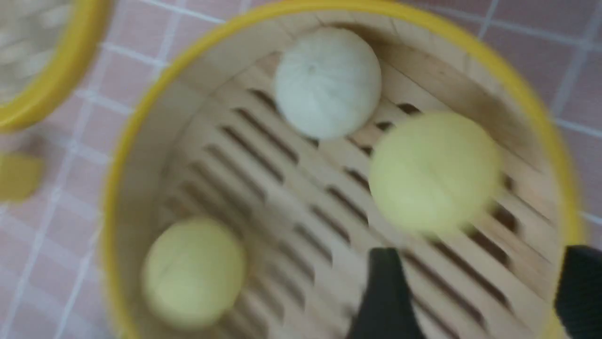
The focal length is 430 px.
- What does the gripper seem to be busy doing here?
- It seems to be placing bun-like items into a steamer basket or taking them out.
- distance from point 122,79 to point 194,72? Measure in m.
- 0.093 metres.
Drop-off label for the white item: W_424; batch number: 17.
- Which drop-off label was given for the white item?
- W_424
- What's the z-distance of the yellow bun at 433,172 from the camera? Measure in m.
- 0.181 metres.
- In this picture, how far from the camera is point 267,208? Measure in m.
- 0.243 metres.
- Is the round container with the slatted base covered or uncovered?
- Uncovered
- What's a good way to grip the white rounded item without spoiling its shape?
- Close on its sides gently and lift it slowly without squeezing hard.
